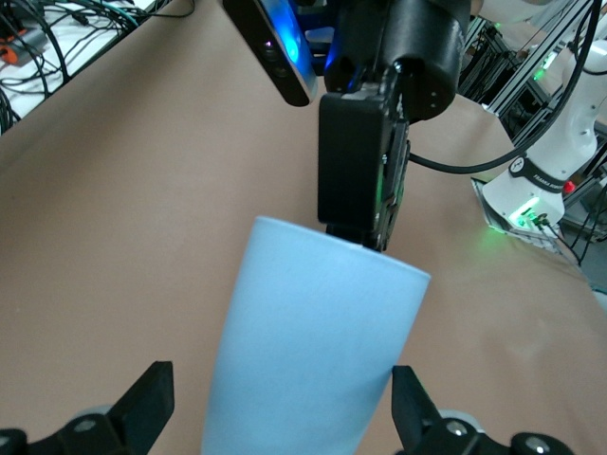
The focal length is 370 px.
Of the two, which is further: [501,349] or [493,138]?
[493,138]

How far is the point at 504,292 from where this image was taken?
28.51 inches

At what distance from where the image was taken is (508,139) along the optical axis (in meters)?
1.323

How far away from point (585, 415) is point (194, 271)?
65.5 centimetres

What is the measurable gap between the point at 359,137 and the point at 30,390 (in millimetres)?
393

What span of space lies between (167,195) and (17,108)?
272mm

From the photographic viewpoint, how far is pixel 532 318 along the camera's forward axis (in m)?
0.703

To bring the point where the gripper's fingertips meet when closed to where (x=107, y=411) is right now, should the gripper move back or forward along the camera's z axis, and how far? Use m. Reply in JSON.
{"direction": "back", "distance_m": 0.049}

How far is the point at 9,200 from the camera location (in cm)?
46.8

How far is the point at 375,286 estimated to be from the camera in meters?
0.150

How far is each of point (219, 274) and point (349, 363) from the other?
1.264ft

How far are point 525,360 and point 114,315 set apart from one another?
641mm

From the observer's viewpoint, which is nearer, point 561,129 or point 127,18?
point 561,129

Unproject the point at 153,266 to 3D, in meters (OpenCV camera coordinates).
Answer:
(-0.202, 0.046, 0.482)

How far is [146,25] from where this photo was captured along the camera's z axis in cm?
89.1

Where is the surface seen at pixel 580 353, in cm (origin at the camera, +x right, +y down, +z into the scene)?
(51.9, 23.0, 68.8)

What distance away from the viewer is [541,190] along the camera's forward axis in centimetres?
83.5

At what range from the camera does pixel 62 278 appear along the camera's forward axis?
0.430 meters

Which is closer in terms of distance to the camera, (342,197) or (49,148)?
(342,197)

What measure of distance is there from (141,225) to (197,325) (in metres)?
0.172

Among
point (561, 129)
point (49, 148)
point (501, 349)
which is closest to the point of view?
point (49, 148)

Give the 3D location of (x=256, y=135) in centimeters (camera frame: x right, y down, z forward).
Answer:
(-10.3, -20.0, 75.9)

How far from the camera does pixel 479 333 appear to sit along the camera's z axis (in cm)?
62.5

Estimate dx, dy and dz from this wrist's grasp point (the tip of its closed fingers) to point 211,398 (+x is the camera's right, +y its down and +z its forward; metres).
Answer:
(-0.036, 0.018, 0.012)

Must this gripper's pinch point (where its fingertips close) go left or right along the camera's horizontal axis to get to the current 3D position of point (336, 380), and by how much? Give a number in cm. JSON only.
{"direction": "right", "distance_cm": 2.3}

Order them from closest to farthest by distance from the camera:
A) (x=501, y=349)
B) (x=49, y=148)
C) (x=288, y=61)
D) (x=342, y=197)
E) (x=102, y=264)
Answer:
(x=342, y=197) < (x=288, y=61) < (x=102, y=264) < (x=49, y=148) < (x=501, y=349)

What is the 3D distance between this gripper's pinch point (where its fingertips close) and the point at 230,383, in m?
0.024
